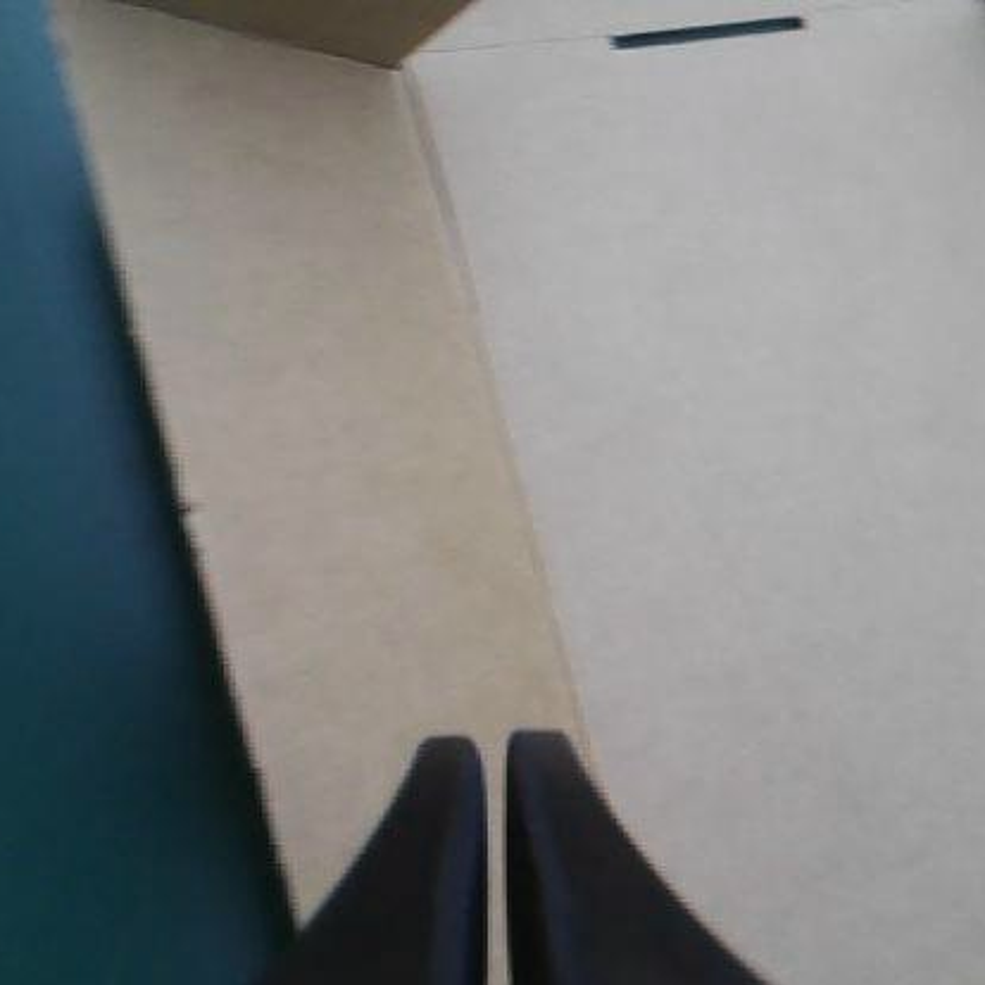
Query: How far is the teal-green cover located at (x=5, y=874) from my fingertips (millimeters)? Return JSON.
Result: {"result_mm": 177}
